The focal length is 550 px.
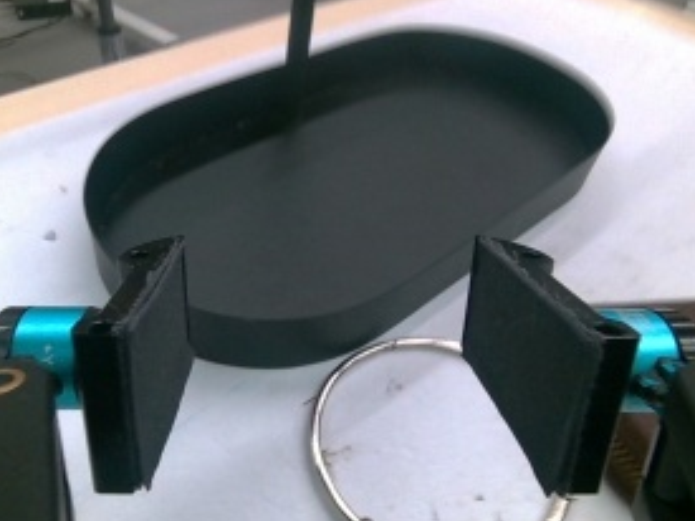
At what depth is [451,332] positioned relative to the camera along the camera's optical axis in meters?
0.231

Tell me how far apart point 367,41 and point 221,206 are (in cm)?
15.9

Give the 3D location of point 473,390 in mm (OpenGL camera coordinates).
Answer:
(47, -49, -212)

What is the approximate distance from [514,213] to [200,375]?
150 mm

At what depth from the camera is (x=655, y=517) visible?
3.06 inches

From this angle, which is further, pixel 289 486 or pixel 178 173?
pixel 178 173

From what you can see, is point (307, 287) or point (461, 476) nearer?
point (461, 476)

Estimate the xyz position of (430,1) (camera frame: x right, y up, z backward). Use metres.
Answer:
(0.071, 0.225, -0.492)

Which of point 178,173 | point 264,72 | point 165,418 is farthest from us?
point 264,72

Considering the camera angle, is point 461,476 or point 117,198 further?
point 117,198

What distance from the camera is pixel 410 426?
0.198m

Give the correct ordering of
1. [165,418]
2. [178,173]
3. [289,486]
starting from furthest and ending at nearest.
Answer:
1. [178,173]
2. [289,486]
3. [165,418]

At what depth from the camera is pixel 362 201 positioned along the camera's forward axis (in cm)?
28.2

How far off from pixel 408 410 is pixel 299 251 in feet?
0.287

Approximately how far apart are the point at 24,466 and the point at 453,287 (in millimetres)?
212

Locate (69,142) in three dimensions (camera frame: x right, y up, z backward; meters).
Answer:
(-0.152, 0.064, -0.284)

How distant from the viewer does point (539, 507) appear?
18.5cm

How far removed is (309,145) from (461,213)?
92mm

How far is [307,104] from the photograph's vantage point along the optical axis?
33.4 centimetres

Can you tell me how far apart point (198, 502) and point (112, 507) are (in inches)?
1.04

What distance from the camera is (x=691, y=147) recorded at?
1.194 ft

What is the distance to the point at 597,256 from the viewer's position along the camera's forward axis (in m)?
0.278

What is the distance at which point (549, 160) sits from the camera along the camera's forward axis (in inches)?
12.97
